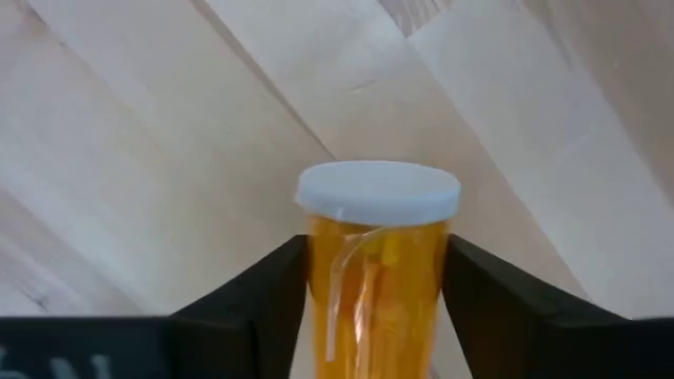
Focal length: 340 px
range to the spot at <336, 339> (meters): 0.101
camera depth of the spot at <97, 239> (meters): 0.127
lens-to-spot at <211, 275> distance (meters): 0.132
